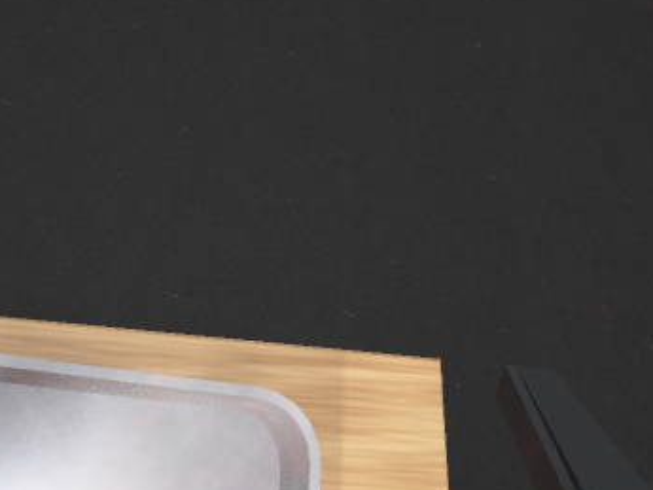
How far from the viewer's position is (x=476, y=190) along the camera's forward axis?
132.5 cm

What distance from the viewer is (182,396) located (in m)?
0.358

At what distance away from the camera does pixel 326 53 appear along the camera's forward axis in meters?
1.308

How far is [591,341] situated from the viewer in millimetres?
1304

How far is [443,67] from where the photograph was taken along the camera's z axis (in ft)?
4.572

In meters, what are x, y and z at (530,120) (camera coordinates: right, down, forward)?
(0.369, -0.230, 1.424)

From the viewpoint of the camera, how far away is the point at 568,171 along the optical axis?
1414 millimetres

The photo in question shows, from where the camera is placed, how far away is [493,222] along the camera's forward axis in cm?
131.4

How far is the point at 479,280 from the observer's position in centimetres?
126.4

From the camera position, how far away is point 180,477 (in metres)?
0.367

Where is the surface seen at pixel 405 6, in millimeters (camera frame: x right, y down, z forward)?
(144, -444, 1411)
